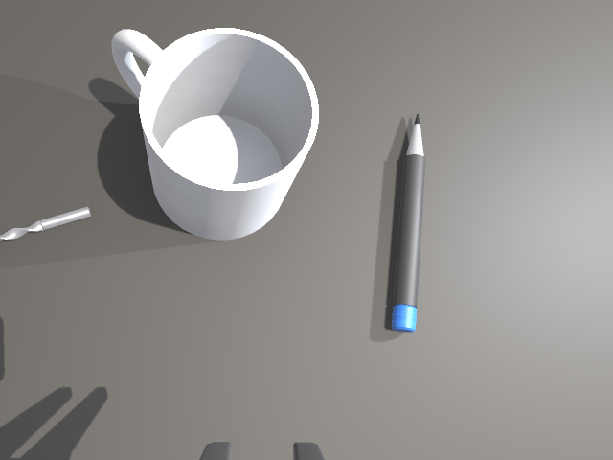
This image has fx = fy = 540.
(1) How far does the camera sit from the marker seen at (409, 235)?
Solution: Roughly 31.5 cm.
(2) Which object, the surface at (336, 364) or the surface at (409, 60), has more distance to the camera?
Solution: The surface at (409, 60).
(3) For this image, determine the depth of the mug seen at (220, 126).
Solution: Roughly 31.8 cm.
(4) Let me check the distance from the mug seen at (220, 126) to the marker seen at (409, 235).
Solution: Roughly 12.7 cm.
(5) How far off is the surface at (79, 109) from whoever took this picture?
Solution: Roughly 30.7 cm.
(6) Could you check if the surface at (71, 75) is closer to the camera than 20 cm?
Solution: No.
